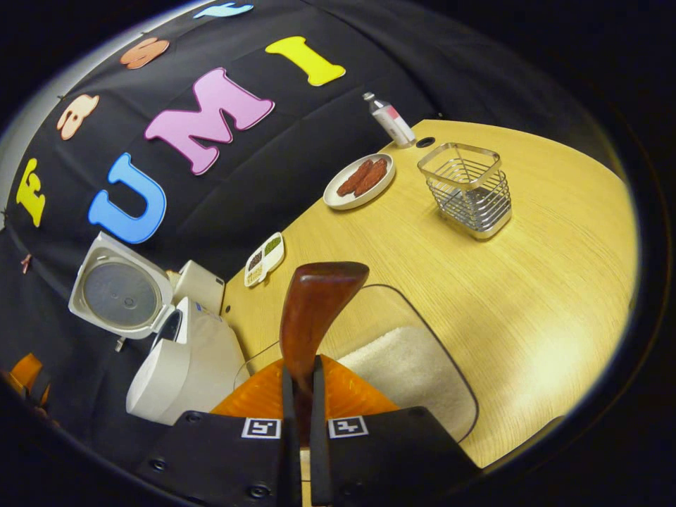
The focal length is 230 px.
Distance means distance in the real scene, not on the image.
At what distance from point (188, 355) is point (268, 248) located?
42.1 cm

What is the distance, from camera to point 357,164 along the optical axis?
572 millimetres

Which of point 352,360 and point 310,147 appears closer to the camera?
point 352,360

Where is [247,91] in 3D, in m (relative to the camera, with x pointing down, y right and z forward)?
(-0.576, -0.246, 0.478)

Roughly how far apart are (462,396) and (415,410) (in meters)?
0.134

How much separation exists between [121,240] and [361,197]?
2.666 ft

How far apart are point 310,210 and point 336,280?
1.849 ft

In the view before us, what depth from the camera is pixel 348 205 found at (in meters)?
0.474

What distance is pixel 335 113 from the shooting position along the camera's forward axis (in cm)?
60.0

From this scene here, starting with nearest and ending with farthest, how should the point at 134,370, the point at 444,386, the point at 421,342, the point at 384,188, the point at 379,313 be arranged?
1. the point at 444,386
2. the point at 421,342
3. the point at 379,313
4. the point at 384,188
5. the point at 134,370

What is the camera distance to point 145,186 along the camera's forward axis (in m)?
0.500

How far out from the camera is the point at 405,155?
49.2cm

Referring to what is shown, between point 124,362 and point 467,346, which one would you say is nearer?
point 467,346

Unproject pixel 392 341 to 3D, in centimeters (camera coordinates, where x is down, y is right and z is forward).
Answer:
(11.1, 6.6, 23.4)

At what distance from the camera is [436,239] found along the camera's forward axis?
0.961 ft

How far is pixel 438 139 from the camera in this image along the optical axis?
0.443 m

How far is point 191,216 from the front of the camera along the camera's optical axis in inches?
24.24

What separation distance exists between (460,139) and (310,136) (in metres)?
0.447

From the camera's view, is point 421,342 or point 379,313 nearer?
point 421,342

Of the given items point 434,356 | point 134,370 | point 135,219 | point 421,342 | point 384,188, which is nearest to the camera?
point 434,356

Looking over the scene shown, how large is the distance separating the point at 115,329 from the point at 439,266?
670mm

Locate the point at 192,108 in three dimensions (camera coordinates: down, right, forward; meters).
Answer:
(-0.522, -0.416, 0.441)

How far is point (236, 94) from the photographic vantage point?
1.539ft
